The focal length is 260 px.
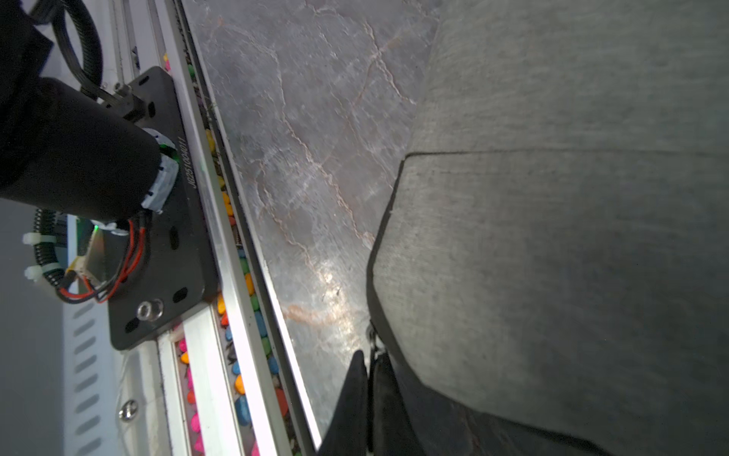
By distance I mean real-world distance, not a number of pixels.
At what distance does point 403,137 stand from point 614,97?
8.8 centimetres

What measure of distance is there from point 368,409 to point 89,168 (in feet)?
0.559

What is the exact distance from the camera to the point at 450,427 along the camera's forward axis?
0.104 meters

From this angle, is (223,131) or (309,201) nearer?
(309,201)

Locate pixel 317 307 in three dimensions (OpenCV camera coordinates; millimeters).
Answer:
(-23, 40, 132)

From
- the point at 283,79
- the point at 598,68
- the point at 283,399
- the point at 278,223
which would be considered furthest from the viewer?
the point at 283,79

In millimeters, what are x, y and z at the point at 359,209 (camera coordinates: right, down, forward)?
(-2, -8, 141)

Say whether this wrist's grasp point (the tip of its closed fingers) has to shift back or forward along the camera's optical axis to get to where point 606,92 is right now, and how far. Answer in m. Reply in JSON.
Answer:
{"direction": "back", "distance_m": 0.019}

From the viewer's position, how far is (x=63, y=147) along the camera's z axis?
0.121 meters

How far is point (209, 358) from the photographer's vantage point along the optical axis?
14.2 centimetres

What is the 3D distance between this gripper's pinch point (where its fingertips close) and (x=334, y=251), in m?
0.059

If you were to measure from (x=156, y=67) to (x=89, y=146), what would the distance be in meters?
0.118

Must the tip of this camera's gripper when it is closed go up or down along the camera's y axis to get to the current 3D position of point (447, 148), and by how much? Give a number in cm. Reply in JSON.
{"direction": "up", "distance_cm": 7.6}

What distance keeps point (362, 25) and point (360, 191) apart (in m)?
0.116

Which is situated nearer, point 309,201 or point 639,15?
point 639,15

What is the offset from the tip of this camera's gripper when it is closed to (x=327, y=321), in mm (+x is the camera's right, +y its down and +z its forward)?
(-19, -5, 34)

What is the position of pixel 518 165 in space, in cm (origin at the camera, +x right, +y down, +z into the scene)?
(4.9, -1.8, 8.1)

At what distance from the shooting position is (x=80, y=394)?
15.4 centimetres

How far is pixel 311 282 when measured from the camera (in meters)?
0.137

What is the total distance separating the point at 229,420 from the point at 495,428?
126 millimetres

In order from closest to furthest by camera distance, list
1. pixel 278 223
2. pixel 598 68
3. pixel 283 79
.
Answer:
pixel 598 68 → pixel 278 223 → pixel 283 79

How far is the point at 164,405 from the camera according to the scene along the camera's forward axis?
14.2cm

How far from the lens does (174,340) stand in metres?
0.150

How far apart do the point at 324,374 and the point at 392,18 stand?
0.205 meters

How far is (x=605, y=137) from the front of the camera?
7.4 centimetres

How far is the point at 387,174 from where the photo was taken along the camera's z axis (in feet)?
0.466
